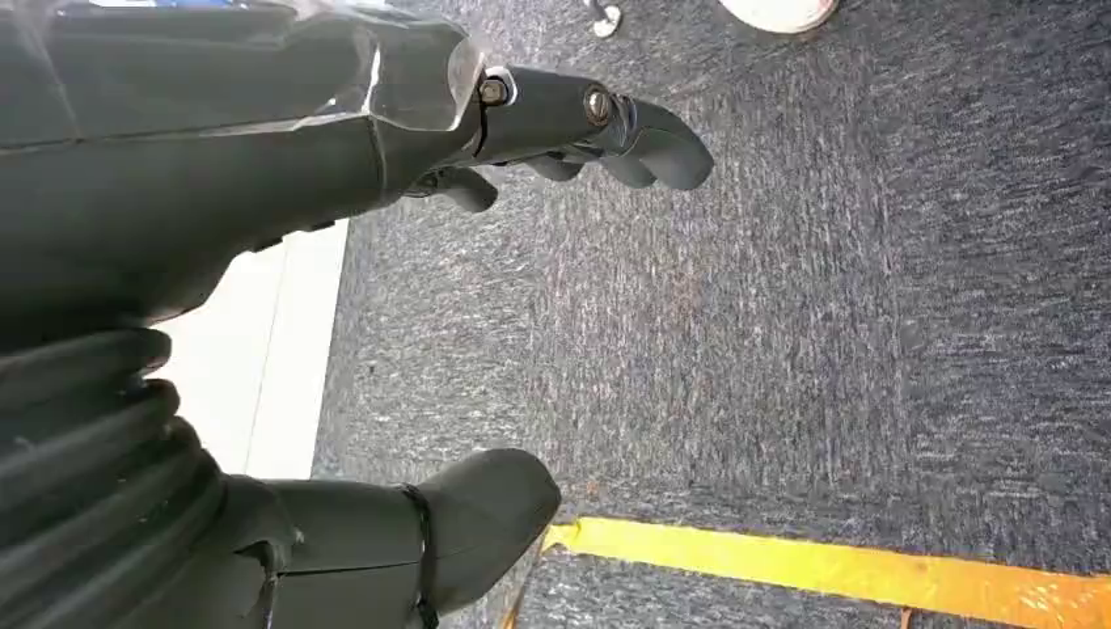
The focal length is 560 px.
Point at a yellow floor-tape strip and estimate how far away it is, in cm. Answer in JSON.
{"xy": [1023, 596], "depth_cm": 43.0}
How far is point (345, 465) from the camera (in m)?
1.066
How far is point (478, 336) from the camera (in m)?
0.896
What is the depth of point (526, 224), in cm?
87.7
